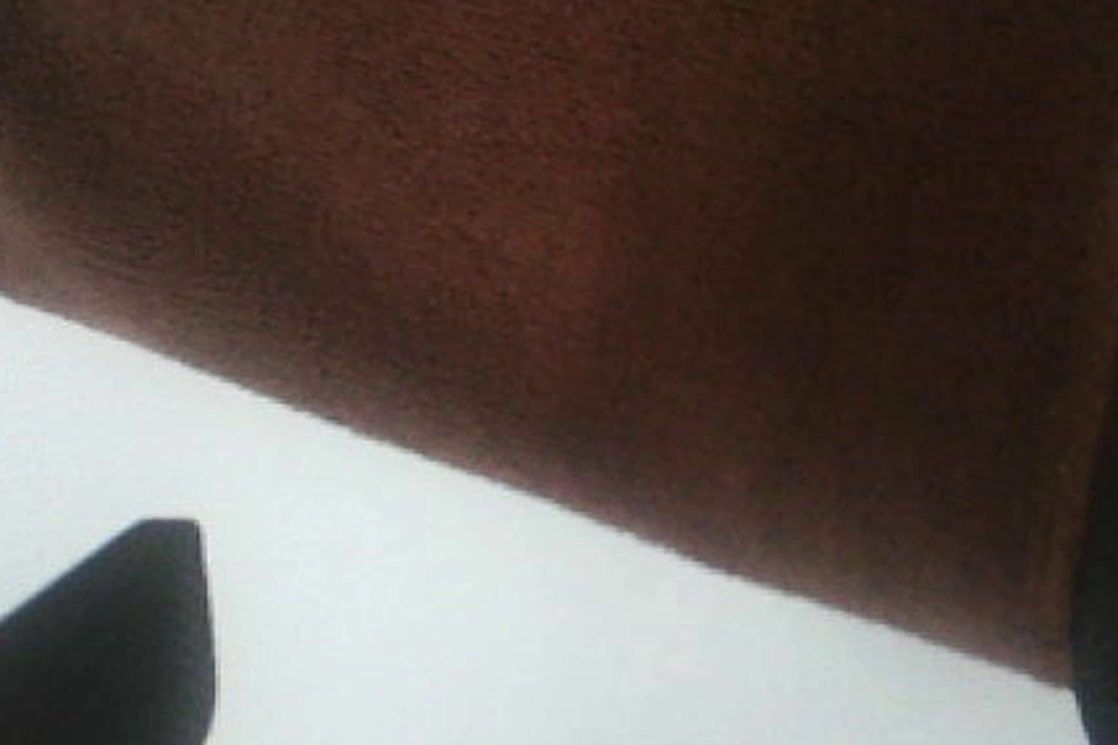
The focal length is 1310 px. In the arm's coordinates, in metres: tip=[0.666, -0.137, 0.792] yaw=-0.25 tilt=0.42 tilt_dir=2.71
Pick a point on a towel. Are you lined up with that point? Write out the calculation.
Towel: pixel (586, 74)
Where the gripper would land: (730, 485)
Gap right in the picture ≈ -0.019 m
Gap up in the picture ≈ 0.044 m
Picture right, in the arm's axes = (cos(yaw), sin(yaw)) = (cos(-0.25), sin(-0.25)) = (0.969, -0.247)
Picture up, in the arm's axes = (-sin(yaw), cos(yaw)) = (0.247, 0.969)
Move = gap right × picture right + gap up × picture up = -0.019 × (0.969, -0.247) + 0.044 × (0.247, 0.969) = (-0.008, 0.047) m
New position = tip + move = (0.666, -0.137) + (-0.008, 0.047) = (0.658, -0.090) m
Distance to move = √((-0.008)² + 0.047²) = 0.048 m
Lined up (within 0.02 m)? 0.048 ≥ 0.02, so no
